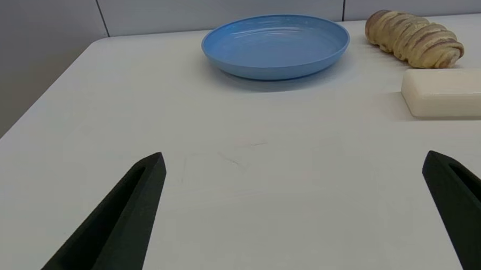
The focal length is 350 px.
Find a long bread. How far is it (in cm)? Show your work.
Location: (415, 39)
Opposite edges: (405, 62), (423, 18)
Size in pixels = √((423 - 405)² + (62 - 18)²) = 48 px
Actual size ≈ 6.1 cm
Depth = focal length · actual size / size in pixels = 350 · 6.1 / 48 = 44.5 cm
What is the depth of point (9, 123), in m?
0.696
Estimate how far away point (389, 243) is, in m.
0.237
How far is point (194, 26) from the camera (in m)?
0.595
